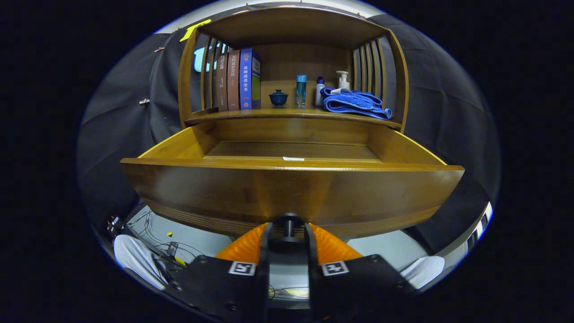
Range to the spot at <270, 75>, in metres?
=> Its depth is about 0.534 metres.
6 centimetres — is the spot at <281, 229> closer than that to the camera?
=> No
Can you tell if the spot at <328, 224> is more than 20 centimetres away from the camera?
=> No
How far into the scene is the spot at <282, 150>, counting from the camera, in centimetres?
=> Its depth is about 37.8 centimetres.
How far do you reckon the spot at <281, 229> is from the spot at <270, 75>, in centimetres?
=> 68.2 centimetres
